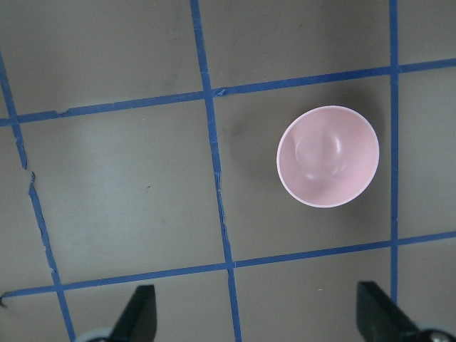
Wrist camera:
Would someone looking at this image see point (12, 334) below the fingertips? yes
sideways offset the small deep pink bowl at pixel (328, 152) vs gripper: right 11.6 cm
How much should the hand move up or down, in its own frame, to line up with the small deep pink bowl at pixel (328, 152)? up 5.4 cm
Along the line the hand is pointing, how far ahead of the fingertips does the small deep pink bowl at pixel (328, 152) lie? 28.1 cm
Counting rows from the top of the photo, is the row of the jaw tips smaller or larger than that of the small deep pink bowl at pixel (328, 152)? larger
